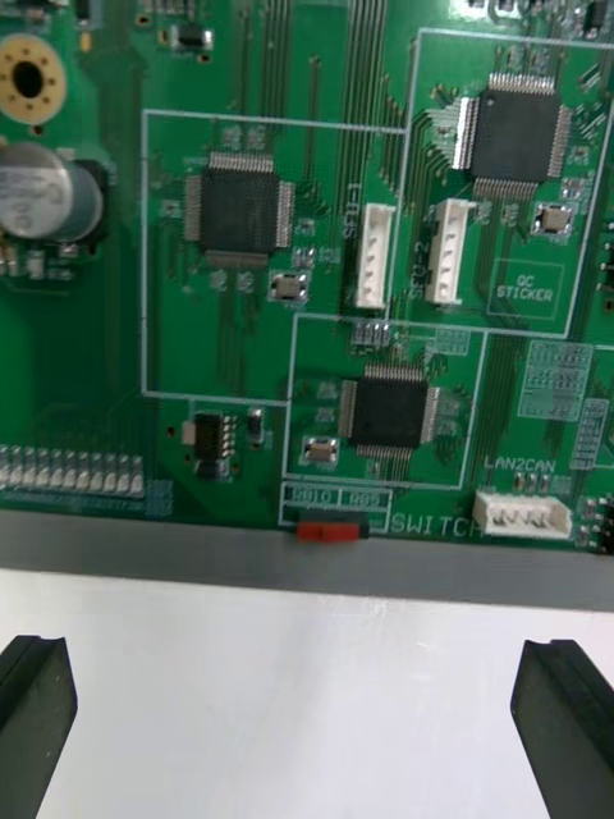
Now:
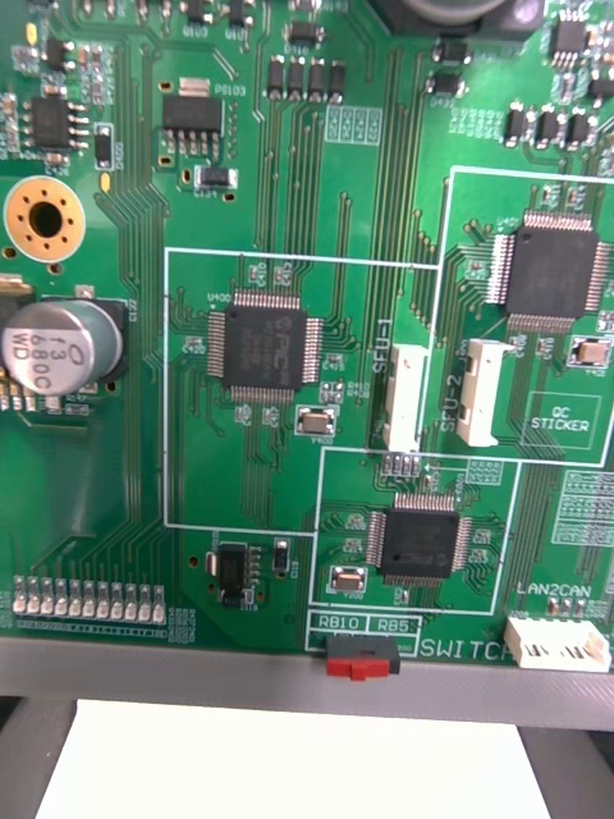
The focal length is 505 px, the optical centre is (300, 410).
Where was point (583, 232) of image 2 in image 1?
[546, 95]
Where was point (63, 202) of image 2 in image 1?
[44, 62]
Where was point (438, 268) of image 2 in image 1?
[405, 132]
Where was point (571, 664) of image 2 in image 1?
[535, 533]
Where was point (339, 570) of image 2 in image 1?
[312, 440]
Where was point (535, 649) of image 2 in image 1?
[501, 519]
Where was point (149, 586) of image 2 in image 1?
[127, 456]
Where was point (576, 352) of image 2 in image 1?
[539, 219]
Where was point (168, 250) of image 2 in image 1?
[146, 112]
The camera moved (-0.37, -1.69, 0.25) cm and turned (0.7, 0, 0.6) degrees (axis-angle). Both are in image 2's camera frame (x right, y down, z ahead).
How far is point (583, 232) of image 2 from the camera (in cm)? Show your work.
Match in image 1: (546, 95)
Lens distortion: small
Without the rotation = (546, 95) rotated by (-0.7, 0, -0.6) degrees = (541, 101)
Parallax in y = 101 - 232 = -131 px
Pixels from centre = 101 - 410 = -309 px
Depth = (focal length * move down - pixels from centre * move ahead) / parallax = (505 * (-1.69) - (-309) * 0.25) / (-131) = (-853.45 - (-77.25)) / (-131) = -776.2 / (-131) = 5.9 cm
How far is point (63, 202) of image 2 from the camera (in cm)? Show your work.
Match in image 1: (44, 62)
Lens distortion: small
Without the rotation = (44, 62) rotated by (-0.7, 0, -0.6) degrees = (43, 74)
Parallax in y = 74 - 202 = -128 px
Pixels from centre = 74 - 410 = -336 px
Depth = (focal length * move down - pixels from centre * move ahead) / parallax = (505 * (-1.69) - (-336) * 0.25) / (-128) = (-853.45 - (-84)) / (-128) = -769.45 / (-128) = 6.0 cm
